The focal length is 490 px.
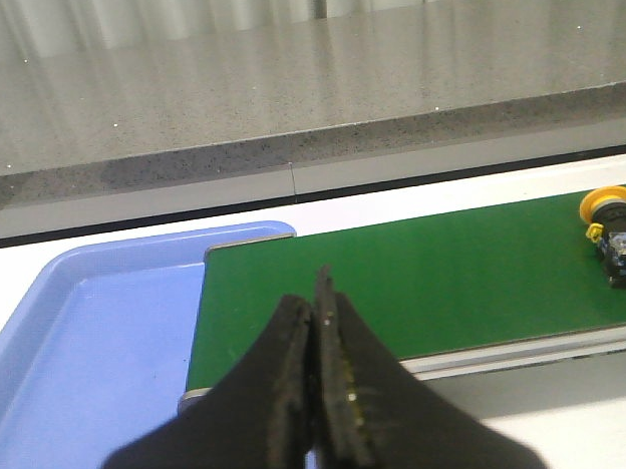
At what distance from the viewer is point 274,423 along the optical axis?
69 millimetres

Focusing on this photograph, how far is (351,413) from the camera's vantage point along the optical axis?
0.234ft

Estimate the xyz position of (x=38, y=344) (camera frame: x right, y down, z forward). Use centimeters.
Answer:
(-24.7, 9.9, 45.2)

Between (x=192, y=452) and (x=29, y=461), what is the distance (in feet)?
1.236

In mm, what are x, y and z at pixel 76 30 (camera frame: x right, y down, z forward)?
(-506, -438, 1043)

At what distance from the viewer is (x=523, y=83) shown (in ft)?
1.951

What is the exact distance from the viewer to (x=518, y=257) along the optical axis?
37.1 cm

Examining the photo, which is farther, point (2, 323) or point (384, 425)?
point (2, 323)

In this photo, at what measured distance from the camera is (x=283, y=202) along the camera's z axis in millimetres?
621

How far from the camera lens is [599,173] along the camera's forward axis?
57.2 centimetres

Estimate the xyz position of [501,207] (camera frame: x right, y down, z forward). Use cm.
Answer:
(16.2, -2.3, 42.6)

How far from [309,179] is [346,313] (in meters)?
0.505

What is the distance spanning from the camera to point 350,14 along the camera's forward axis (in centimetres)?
112.3

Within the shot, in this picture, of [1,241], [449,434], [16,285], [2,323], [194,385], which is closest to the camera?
[449,434]

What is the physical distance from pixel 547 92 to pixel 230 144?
36.7cm

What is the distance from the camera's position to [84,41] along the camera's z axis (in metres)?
1.059

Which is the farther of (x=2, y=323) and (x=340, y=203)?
(x=340, y=203)

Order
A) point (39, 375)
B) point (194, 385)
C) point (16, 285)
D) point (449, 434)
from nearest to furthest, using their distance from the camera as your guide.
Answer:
1. point (449, 434)
2. point (194, 385)
3. point (39, 375)
4. point (16, 285)

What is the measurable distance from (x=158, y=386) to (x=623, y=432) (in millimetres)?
333

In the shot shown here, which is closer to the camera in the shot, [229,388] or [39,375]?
[229,388]

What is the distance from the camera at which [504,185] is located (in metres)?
0.582

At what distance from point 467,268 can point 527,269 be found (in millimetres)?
40

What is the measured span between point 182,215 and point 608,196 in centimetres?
45.9
